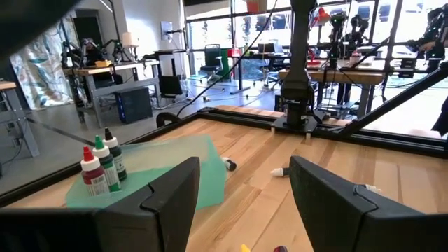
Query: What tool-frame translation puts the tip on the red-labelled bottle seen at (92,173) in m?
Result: 0.233 m to the left, then 0.145 m down, then 0.230 m forward
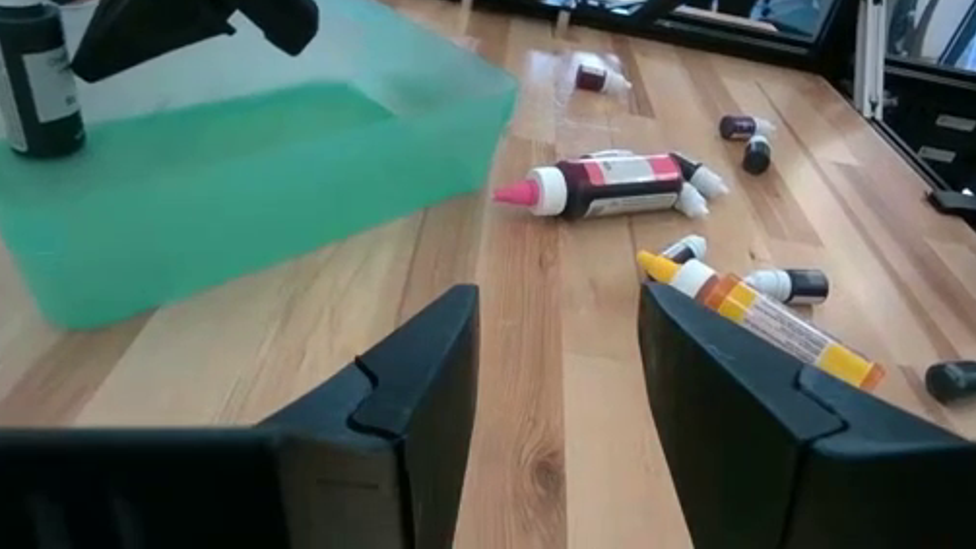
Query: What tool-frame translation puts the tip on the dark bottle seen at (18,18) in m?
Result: 0.241 m to the left, then 0.038 m up, then 0.208 m forward
